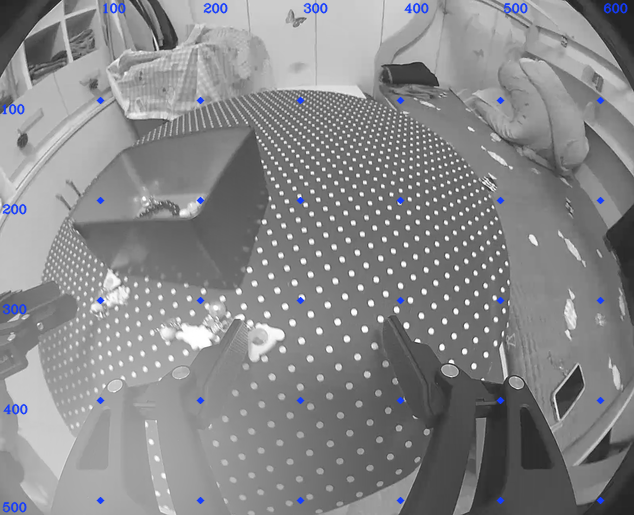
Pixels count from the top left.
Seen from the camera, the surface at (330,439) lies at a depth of 10.4 cm.
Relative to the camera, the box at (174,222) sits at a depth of 10.1 cm.
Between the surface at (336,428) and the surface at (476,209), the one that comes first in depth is the surface at (336,428).
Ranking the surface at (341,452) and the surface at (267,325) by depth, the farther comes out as the surface at (267,325).
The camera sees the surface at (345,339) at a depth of 13.6 cm.
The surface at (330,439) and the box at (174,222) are 13.4 cm apart.
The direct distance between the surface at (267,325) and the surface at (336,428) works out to 7.0 cm.
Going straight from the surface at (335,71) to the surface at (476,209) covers 157.3 cm.
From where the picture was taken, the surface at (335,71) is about 122.0 cm away.
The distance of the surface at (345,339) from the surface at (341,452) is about 6.6 cm.
